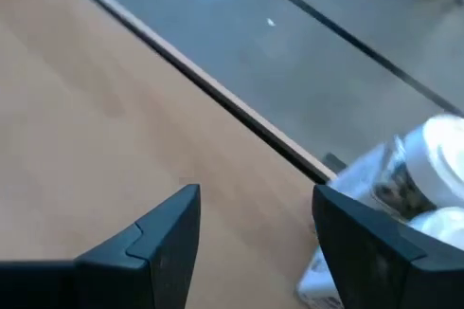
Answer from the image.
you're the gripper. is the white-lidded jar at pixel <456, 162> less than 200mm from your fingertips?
Yes
